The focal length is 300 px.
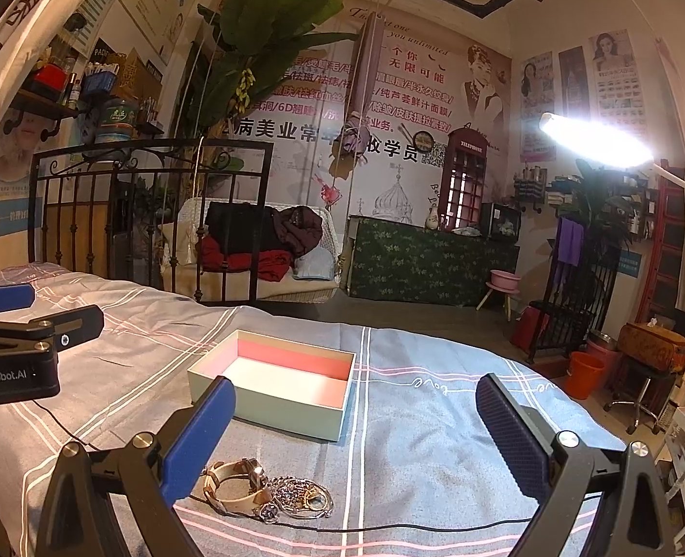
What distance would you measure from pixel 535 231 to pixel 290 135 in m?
2.820

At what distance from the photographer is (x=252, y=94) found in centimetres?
221.1

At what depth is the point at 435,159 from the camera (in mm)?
3046

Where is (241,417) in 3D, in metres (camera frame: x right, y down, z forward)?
(-0.126, 0.170, 0.324)

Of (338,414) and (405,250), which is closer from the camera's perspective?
(338,414)

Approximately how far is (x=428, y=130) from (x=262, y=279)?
100.00 inches

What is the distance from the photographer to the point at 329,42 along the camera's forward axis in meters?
1.931

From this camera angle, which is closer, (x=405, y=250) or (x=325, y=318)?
(x=325, y=318)

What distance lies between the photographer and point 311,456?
0.281m

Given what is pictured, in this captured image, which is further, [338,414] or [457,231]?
[457,231]

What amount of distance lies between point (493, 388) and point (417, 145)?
3.338 m

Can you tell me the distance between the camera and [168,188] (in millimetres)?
2271

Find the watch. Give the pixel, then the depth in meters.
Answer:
(236, 486), 0.218 meters

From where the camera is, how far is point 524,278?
2.902 metres

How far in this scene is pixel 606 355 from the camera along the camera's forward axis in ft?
4.747

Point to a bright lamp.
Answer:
(597, 139)

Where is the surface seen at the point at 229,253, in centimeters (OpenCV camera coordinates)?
(-67.4, -15.2, 168.4)

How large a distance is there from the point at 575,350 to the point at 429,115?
2808 mm

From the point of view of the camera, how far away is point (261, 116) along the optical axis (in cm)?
258.6
